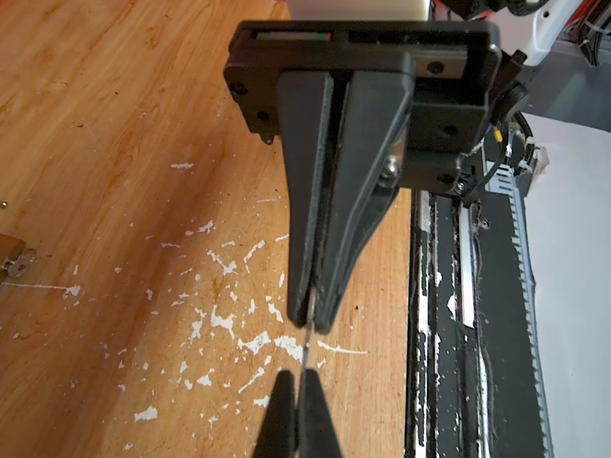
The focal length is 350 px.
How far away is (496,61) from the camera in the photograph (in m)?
0.117

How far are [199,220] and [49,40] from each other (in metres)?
0.400

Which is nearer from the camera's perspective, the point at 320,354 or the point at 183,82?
the point at 320,354

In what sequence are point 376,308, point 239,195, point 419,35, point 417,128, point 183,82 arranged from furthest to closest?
point 183,82 > point 239,195 > point 376,308 > point 417,128 > point 419,35

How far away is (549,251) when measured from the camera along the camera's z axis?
43.7cm

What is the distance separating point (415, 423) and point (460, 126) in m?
0.300

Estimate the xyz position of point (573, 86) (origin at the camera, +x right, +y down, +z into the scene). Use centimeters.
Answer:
(44.5, -22.4, 57.6)

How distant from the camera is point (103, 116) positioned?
459mm

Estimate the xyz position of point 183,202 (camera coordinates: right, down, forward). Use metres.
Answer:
(-0.147, -0.032, 0.418)

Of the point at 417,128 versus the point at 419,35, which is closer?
the point at 419,35

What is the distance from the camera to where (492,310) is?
1.309 feet

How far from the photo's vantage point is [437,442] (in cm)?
34.4

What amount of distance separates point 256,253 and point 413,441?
0.225 m

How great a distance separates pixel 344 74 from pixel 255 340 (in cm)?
29.4

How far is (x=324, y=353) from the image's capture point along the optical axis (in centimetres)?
36.3

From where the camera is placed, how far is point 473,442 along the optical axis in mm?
346

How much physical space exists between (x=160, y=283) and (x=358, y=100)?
0.327 metres

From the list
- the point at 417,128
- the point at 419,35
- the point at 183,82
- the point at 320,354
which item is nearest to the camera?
the point at 419,35

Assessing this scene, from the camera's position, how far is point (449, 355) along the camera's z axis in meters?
0.377

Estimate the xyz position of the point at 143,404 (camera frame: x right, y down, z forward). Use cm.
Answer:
(-14.7, 14.6, 32.9)

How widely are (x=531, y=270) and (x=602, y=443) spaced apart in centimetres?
15.6

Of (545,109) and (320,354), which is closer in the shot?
(320,354)

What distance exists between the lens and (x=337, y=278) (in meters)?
0.116
